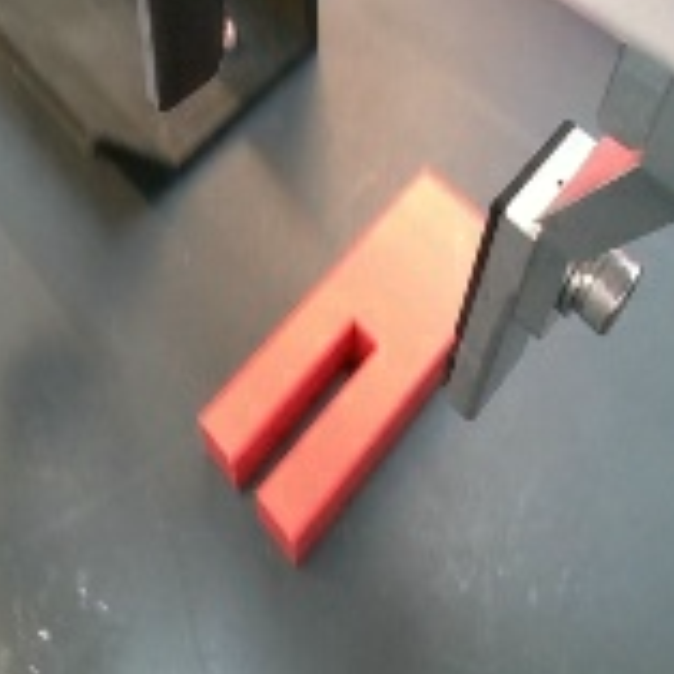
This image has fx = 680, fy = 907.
For this image, determine the depth of pixel (607,448). A rough figure will do. Reply in plain English. The camera is separated from pixel (607,448) by 207 mm.
What's the distance to pixel (289,332) from the camera position? A rough figure will do. Reply in plain English. Along the camera's viewing axis, pixel (289,332) is 204 mm out.
How far into the scene is pixel (517,311), counting from the camera? A rough figure will do. Reply in plain English. The range from the camera to pixel (517,311) is 117 mm.
Find the distance between pixel (199,418) and the camera. A rough figure will do. Reply in plain English. Measured from the camera, pixel (199,418) is 193 mm away.
